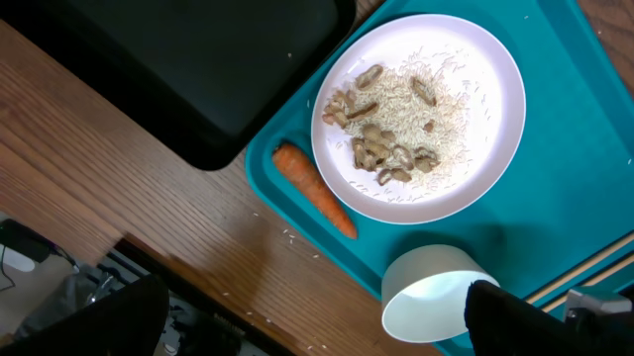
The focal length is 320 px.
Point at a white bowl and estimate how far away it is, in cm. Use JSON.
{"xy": [392, 204], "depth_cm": 32.3}
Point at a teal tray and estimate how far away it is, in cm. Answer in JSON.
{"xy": [553, 213], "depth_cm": 33.7}
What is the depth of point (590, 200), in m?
0.332
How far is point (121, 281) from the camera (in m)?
0.339
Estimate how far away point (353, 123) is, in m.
0.286
